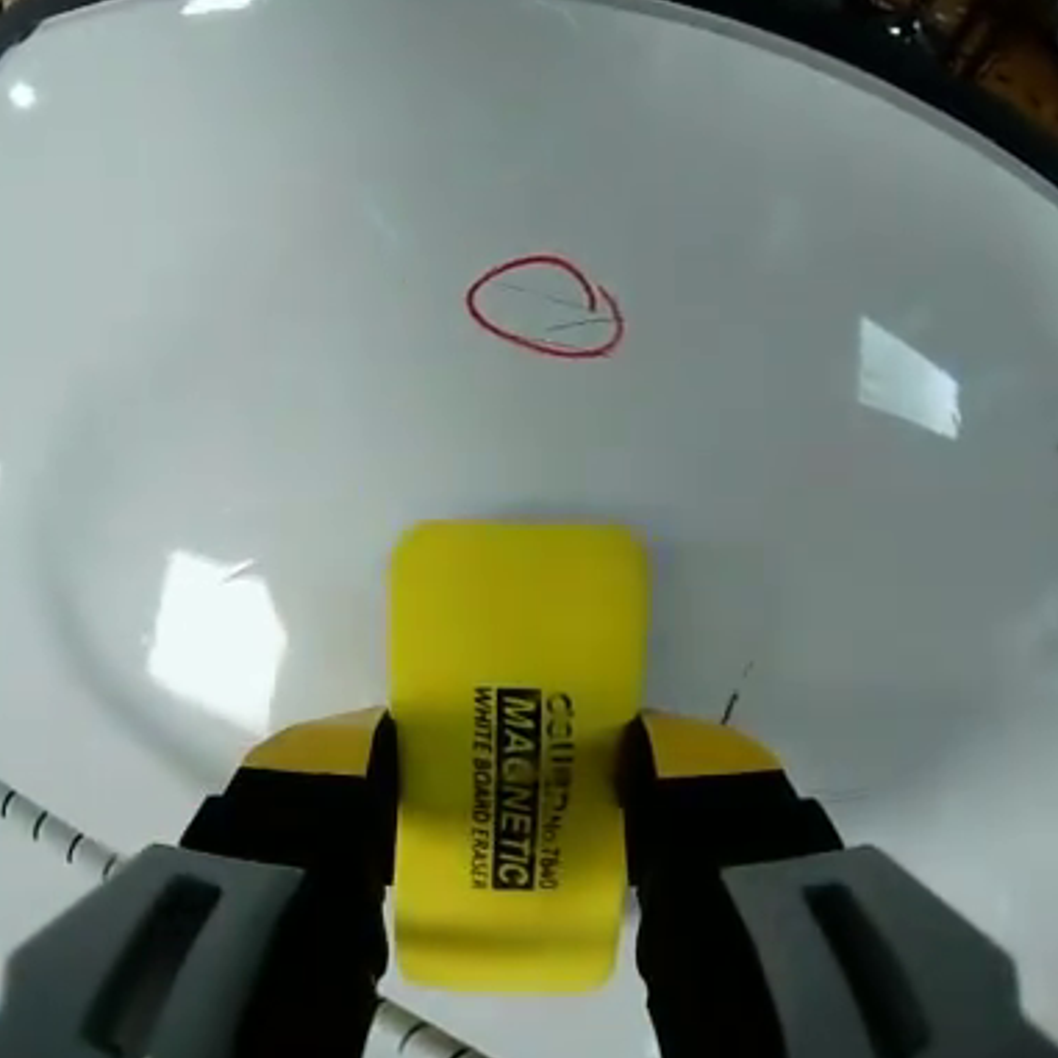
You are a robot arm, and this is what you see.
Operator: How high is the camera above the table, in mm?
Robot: roughly 137 millimetres
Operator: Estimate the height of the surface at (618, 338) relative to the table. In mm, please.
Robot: roughly 0 millimetres
